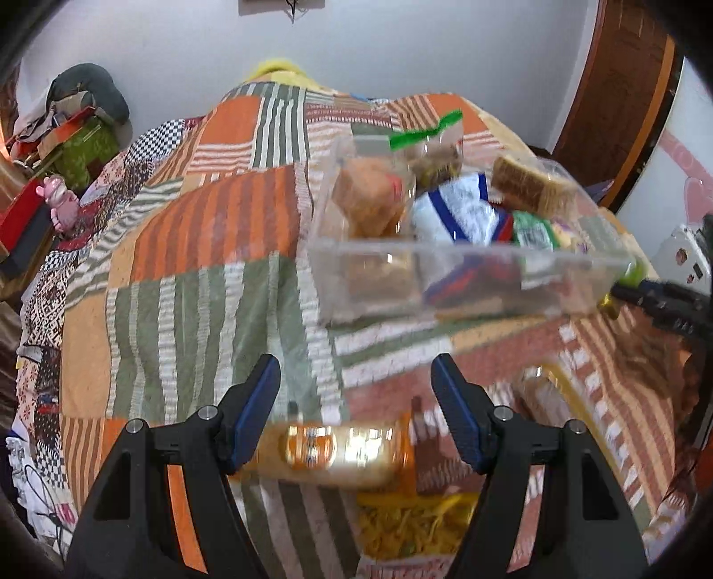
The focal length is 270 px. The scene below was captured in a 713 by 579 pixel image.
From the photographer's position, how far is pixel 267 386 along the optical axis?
3.75 inches

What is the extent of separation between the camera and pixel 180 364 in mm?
173

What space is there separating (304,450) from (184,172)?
474 mm

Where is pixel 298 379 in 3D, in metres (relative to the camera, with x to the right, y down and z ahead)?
(-0.040, 0.061, 0.175)

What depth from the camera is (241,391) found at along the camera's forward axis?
0.084 metres

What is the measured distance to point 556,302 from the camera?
0.610 feet

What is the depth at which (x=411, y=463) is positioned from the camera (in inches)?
4.91

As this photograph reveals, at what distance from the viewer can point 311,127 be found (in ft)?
1.458

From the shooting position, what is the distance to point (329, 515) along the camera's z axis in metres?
0.119

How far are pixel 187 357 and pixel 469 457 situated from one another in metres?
0.197

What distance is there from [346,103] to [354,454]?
2.419 ft

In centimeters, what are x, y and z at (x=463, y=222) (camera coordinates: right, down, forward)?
(7.4, -4.6, 17.7)

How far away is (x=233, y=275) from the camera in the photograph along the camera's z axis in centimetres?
20.5

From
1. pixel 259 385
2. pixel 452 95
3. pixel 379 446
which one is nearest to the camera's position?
pixel 259 385

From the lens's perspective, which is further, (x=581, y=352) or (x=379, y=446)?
(x=581, y=352)

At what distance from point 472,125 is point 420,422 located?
24.90 inches

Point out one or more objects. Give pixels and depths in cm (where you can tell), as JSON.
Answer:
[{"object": "yellow noodle-like packet", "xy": [409, 521], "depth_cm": 10.2}, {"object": "pink toy", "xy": [59, 201]}, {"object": "clear plastic bin", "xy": [468, 271]}, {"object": "orange wrapped snack pack", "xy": [329, 449], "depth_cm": 12.6}]

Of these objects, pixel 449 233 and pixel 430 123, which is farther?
pixel 430 123
